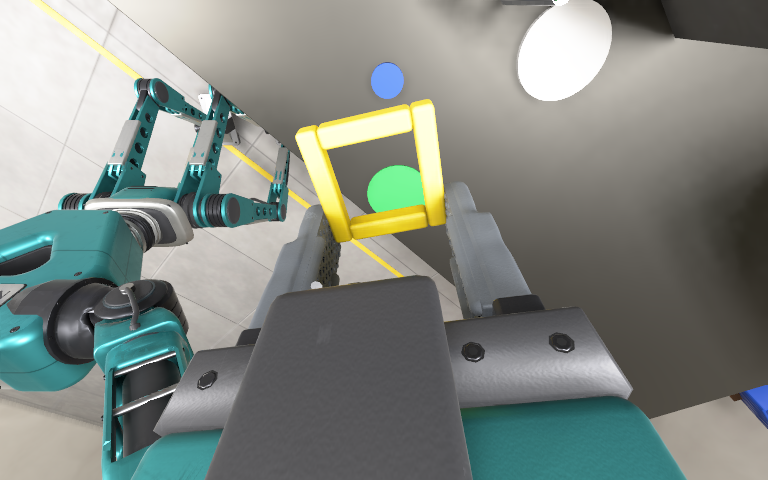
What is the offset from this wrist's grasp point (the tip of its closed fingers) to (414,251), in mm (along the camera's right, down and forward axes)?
(63, 36, 509)

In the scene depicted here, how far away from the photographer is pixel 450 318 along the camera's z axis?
2130 mm

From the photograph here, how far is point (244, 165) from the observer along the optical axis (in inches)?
57.73

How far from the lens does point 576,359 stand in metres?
0.061

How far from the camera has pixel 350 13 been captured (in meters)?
0.419

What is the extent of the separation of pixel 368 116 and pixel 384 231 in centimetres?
5.3

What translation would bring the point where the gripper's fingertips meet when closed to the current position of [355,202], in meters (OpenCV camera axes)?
(-0.057, -0.060, 0.437)

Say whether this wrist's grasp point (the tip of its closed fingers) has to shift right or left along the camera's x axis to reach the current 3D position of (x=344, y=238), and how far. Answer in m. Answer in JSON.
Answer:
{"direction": "left", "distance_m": 0.022}

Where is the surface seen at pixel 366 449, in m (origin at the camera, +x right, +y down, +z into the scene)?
(-0.002, 0.024, 0.035)

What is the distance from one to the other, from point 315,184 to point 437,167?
0.053 metres

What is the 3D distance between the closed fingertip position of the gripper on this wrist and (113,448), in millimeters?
304

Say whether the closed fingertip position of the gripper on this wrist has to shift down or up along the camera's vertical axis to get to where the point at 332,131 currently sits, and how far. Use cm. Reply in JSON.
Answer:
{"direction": "up", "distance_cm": 3.1}

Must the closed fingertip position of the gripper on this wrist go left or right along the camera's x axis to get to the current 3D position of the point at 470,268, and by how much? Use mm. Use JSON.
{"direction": "right", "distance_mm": 25}

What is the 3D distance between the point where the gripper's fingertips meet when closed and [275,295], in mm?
72

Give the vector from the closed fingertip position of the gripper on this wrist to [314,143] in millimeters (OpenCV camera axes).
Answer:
(-30, -27, -33)

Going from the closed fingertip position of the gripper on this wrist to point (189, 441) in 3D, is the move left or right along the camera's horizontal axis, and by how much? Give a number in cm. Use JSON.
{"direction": "left", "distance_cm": 4.1}

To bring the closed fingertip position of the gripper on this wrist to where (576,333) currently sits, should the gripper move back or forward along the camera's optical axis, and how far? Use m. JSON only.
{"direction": "back", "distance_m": 0.093}

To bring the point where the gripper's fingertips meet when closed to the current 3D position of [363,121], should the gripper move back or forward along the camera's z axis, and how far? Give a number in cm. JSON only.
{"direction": "back", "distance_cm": 3.8}

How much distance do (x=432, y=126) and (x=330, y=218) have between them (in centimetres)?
6.1

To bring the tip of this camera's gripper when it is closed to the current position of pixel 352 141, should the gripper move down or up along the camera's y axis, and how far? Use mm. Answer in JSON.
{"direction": "up", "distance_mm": 28}
